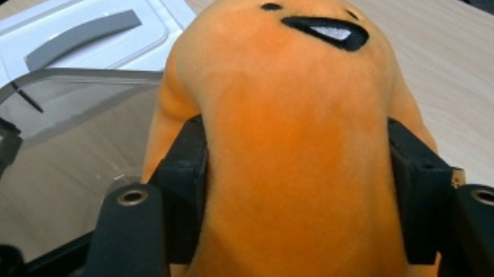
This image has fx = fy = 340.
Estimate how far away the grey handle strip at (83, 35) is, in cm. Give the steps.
Physical size ≈ 12.4 cm
Opposite edges: (25, 61), (135, 13)
Size in pixels = √((135 - 25)² + (61 - 13)²) = 120 px
Distance from the camera = focal length × physical size / size in pixels = 340 × 12.4 / 120 = 35.1 cm
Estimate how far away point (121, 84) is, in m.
0.216
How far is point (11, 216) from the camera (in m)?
0.291
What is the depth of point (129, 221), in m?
0.062
